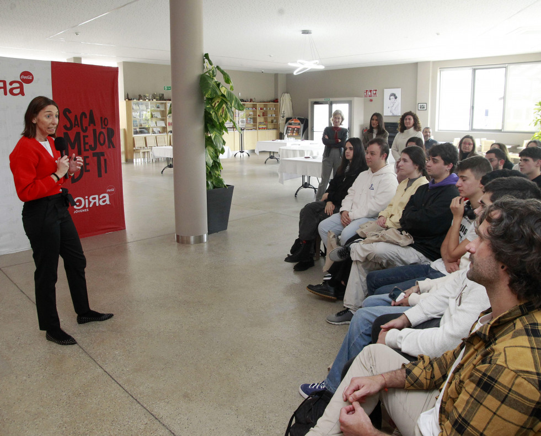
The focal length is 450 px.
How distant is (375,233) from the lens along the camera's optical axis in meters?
3.14

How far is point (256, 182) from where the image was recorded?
962 centimetres

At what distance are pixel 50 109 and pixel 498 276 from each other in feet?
8.38

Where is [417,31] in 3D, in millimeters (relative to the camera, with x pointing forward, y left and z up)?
(8867, -2915, 3696)

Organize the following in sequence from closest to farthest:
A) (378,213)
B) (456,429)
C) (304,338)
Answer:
(456,429) < (304,338) < (378,213)

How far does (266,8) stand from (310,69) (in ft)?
30.5

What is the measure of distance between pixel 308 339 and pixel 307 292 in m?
0.79

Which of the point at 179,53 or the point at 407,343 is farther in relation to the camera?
the point at 179,53

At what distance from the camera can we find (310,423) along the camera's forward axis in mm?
1714

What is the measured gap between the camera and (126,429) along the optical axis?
80.7 inches

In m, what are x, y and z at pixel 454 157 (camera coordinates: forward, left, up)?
(2.91, -1.20, 0.40)

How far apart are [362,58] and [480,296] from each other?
41.0 ft

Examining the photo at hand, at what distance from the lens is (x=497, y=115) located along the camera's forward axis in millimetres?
12633

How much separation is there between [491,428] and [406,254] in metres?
1.95

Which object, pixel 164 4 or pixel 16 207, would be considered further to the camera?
pixel 164 4

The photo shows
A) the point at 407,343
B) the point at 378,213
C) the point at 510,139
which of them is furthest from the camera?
the point at 510,139

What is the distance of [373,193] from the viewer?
3.74 metres

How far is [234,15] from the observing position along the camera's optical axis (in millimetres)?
7684

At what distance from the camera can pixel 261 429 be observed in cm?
206

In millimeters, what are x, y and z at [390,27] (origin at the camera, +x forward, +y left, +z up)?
(8594, -2307, 3645)

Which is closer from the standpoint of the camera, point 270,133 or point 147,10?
point 147,10

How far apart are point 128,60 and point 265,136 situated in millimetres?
5748

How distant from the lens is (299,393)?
7.59ft
